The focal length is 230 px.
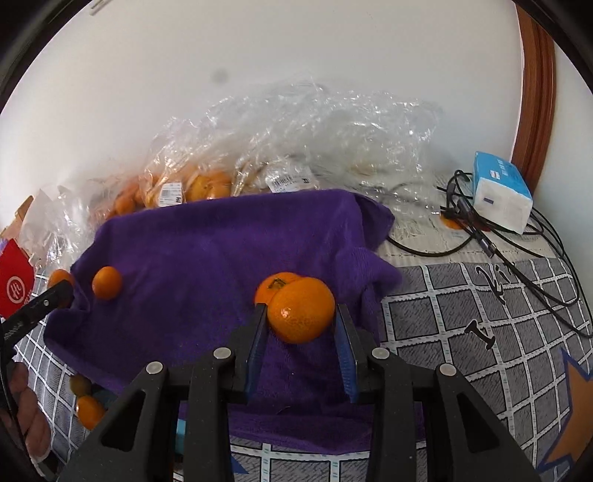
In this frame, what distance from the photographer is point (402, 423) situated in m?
0.043

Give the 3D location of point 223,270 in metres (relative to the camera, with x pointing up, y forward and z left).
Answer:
(-0.017, 0.205, 0.072)

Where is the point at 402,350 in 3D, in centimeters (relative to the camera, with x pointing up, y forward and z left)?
(-7.0, 14.2, -7.3)

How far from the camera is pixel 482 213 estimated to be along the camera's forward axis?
231 mm

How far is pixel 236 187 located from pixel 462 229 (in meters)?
0.284

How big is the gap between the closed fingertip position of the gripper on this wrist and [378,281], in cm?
5.5

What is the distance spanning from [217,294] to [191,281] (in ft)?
0.120

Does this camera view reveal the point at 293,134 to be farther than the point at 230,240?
Yes

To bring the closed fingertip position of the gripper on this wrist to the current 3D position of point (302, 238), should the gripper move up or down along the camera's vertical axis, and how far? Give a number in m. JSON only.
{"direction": "up", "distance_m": 0.050}

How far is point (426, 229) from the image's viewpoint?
8.99 inches

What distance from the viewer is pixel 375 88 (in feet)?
0.870

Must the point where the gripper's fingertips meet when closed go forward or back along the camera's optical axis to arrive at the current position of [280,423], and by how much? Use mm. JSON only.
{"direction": "back", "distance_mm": 39}

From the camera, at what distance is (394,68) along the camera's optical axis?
23.8 cm

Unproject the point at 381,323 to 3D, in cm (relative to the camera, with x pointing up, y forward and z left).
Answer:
(-5.4, 16.1, -6.1)

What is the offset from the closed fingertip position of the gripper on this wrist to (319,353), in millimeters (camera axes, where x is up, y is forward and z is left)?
(-32, 15, -11)

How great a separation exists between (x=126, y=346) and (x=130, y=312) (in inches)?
1.50

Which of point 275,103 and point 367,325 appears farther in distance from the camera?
point 275,103

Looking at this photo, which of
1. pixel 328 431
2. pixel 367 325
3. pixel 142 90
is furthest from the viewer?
pixel 142 90

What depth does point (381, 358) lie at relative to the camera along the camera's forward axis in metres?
0.072

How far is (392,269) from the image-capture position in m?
0.151

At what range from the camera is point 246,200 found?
0.764ft

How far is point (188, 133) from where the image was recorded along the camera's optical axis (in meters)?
0.274

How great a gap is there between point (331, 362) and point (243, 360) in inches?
3.34

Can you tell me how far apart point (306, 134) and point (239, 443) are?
1.057 ft

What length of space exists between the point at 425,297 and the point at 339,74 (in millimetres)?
315

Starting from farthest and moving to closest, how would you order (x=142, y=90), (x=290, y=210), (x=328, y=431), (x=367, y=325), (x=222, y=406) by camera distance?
(x=142, y=90) > (x=290, y=210) > (x=367, y=325) > (x=328, y=431) > (x=222, y=406)

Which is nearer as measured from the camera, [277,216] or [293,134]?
[277,216]
